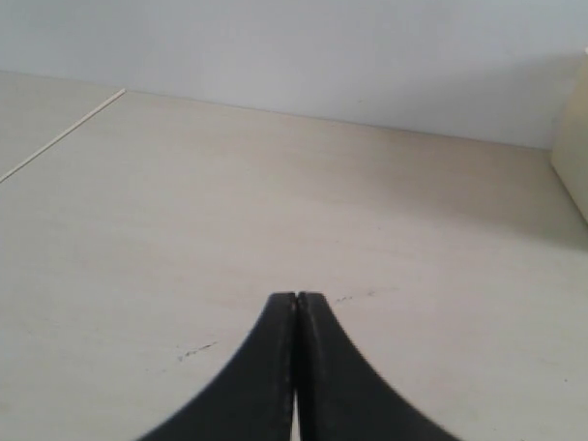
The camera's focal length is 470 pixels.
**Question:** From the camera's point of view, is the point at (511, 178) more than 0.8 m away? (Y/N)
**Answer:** N

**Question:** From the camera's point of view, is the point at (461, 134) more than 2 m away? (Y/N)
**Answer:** N

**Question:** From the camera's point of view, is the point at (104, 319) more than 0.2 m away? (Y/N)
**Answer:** Y

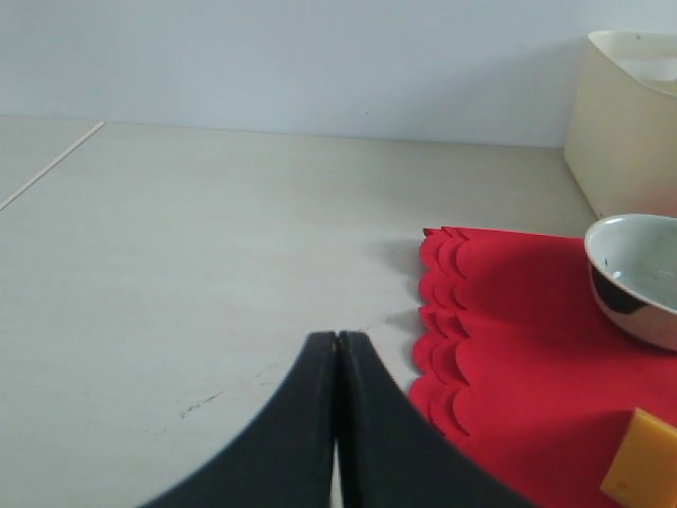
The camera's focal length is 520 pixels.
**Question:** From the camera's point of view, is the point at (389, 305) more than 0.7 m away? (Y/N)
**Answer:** N

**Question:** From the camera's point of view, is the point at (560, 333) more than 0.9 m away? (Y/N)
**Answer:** N

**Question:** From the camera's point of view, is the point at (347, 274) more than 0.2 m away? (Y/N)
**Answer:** Y

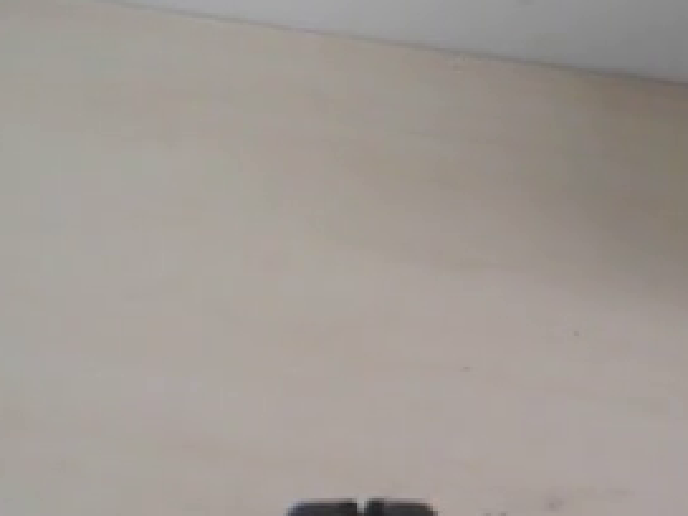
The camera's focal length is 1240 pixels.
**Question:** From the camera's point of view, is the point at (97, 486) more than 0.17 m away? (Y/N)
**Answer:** Y

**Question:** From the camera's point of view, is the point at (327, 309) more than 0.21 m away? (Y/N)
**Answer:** Y

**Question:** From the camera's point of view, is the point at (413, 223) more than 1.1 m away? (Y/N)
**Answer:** N

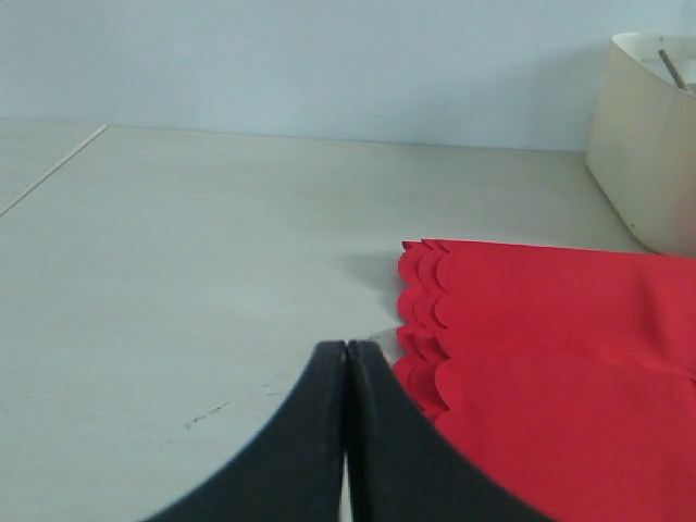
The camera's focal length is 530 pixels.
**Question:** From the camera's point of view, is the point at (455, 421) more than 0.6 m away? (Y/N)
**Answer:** N

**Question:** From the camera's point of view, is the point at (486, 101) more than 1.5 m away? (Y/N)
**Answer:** N

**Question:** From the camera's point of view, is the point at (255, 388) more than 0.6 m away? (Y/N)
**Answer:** N

